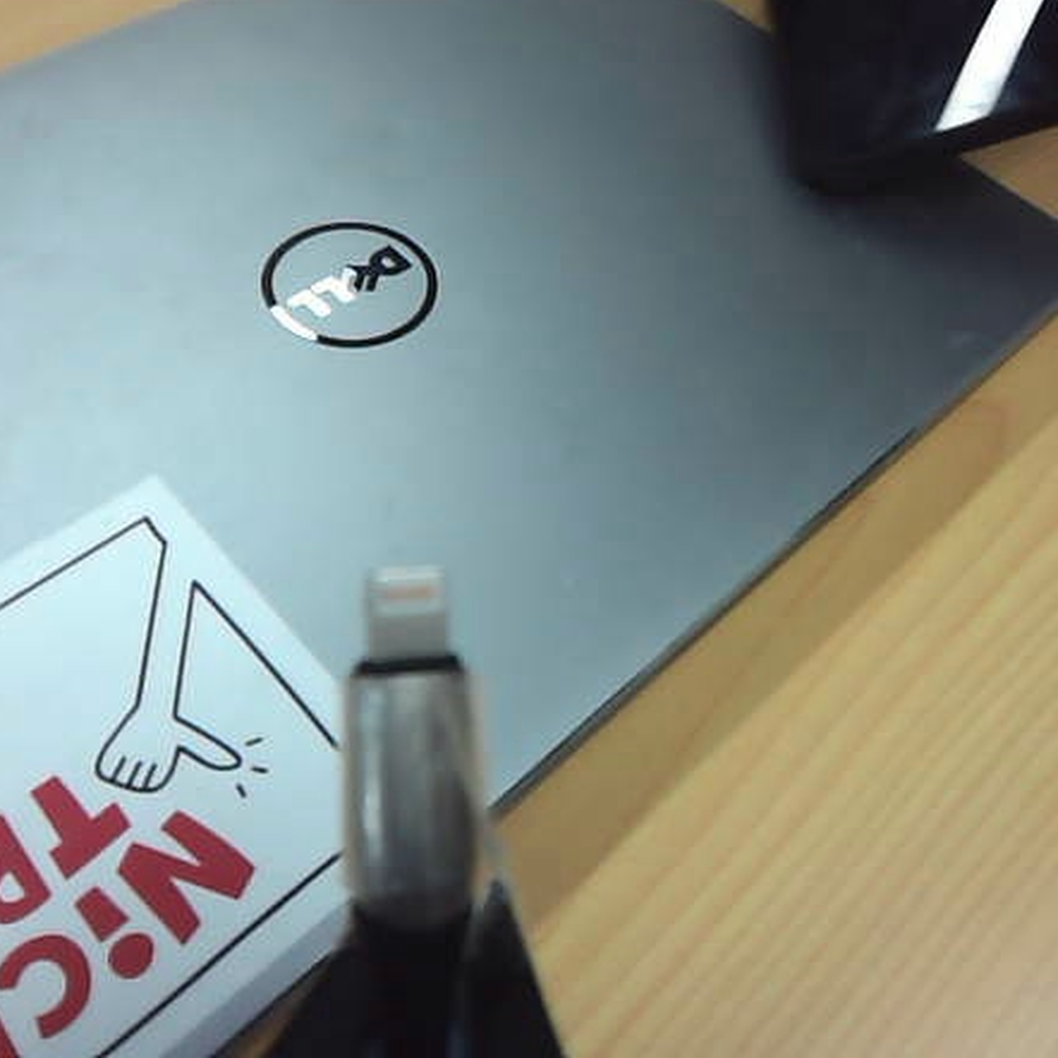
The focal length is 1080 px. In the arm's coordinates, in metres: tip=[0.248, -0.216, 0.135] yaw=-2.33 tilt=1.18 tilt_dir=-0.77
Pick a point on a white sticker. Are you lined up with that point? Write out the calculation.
White sticker: at (51, 829)
Where the gripper would land if it went straight down: (435, 921)
Gap right in the image ~ -0.068 m
Gap up in the image ~ 0.037 m
Image right, in the arm's axes = (cos(yaw), sin(yaw)) = (cos(-2.33), sin(-2.33)) = (-0.688, -0.725)
Image up, in the arm's axes = (-sin(yaw), cos(yaw)) = (0.725, -0.688)
Move = gap right * image right + gap up * image up = -0.068 * (-0.688, -0.725) + 0.037 * (0.725, -0.688) = (0.074, 0.024) m
Goal = tip + move = (0.248, -0.216) + (0.074, 0.024) = (0.322, -0.192) m
Length of the move = sqrt(0.074**2 + 0.024**2) = 0.078 m
Lined up (within 0.02 m)? 0.078 >= 0.02, so no
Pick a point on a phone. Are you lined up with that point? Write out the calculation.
Phone: at (939, 29)
Where the gripper would land if it went straight down: (435, 921)
Gap right in the image ~ 0.110 m
Gap up in the image ~ 0.239 m
Image right, in the arm's axes = (cos(yaw), sin(yaw)) = (cos(-2.33), sin(-2.33)) = (-0.688, -0.725)
Image up, in the arm's axes = (-sin(yaw), cos(yaw)) = (0.725, -0.688)
Move = gap right * image right + gap up * image up = 0.110 * (-0.688, -0.725) + 0.239 * (0.725, -0.688) = (0.098, -0.244) m
Goal = tip + move = (0.248, -0.216) + (0.098, -0.244) = (0.346, -0.460) m
Length of the move = sqrt(0.098**2 + (-0.244)**2) = 0.263 m
Lined up (within 0.02 m)? 0.263 >= 0.02, so no
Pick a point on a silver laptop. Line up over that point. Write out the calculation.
Silver laptop: at (412, 245)
Where the gripper would land if it went straight down: (435, 921)
Gap right in the image ~ -0.021 m
Gap up in the image ~ 0.181 m
Image right, in the arm's axes = (cos(yaw), sin(yaw)) = (cos(-2.33), sin(-2.33)) = (-0.688, -0.725)
Image up, in the arm's axes = (-sin(yaw), cos(yaw)) = (0.725, -0.688)
Move = gap right * image right + gap up * image up = -0.021 * (-0.688, -0.725) + 0.181 * (0.725, -0.688) = (0.146, -0.109) m
Goal = tip + move = (0.248, -0.216) + (0.146, -0.109) = (0.394, -0.325) m
Length of the move = sqrt(0.146**2 + (-0.109)**2) = 0.182 m
Lined up already (within 0.02 m)? 0.182 >= 0.02, so no
